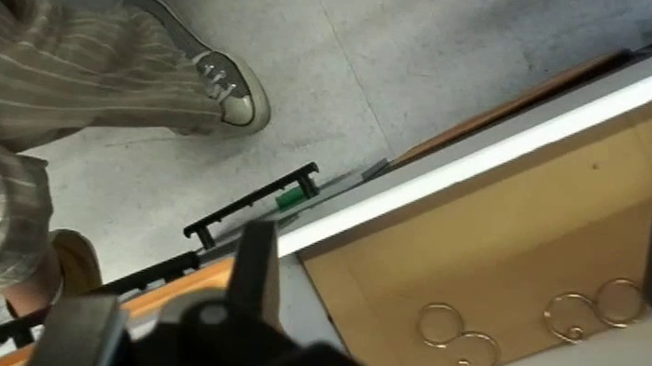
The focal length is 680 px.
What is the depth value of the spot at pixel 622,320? approximately 46.9 cm
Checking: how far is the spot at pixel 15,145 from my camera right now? approximately 62.2 cm
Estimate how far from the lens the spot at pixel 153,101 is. approximately 77.0 cm
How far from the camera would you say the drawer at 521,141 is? approximately 39.3 cm
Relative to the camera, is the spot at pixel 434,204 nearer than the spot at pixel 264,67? yes
